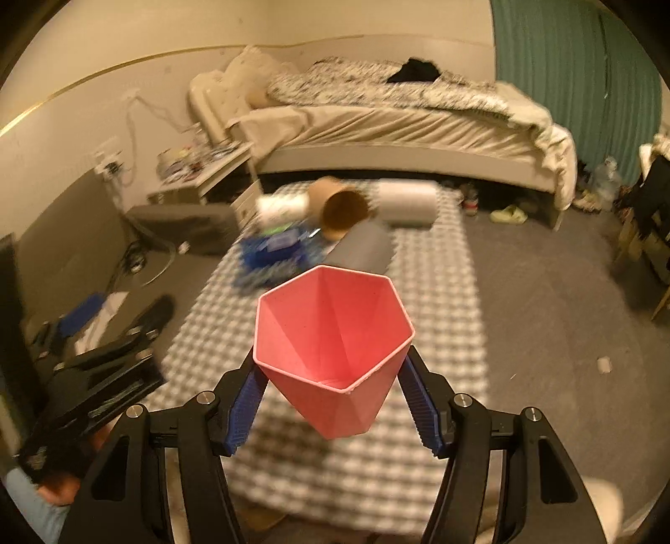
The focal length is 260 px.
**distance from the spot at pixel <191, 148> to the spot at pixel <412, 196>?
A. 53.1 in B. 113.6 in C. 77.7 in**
A. 53.1 in

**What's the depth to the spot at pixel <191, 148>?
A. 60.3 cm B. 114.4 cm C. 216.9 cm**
B. 114.4 cm

